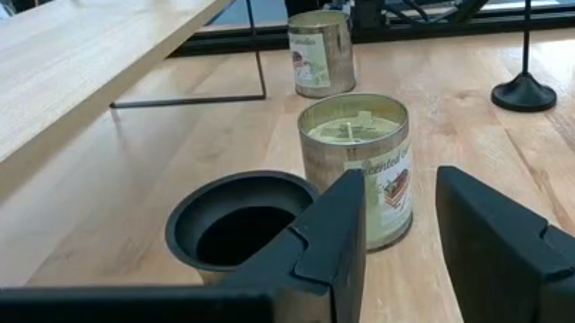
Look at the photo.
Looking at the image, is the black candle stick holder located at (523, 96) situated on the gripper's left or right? right
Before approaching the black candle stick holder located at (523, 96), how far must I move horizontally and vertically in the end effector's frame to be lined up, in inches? right by 6.6, down by 4.1
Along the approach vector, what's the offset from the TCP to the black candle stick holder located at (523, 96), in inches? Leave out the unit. 14.5
